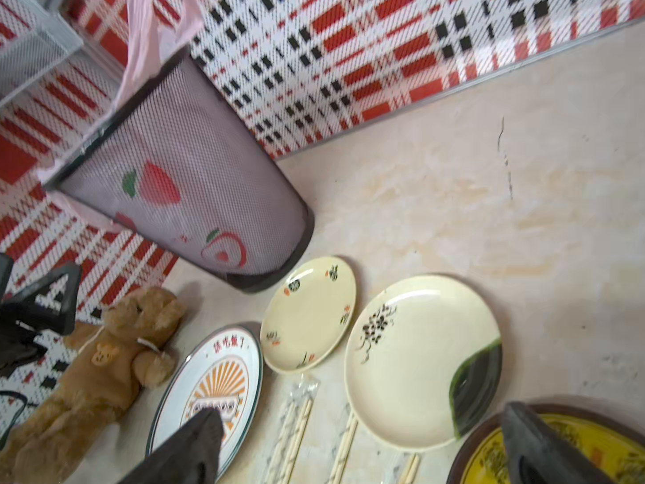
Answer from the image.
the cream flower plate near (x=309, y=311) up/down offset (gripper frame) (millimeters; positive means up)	-150
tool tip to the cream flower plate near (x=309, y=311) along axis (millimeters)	273
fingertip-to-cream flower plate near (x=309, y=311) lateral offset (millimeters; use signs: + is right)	-69
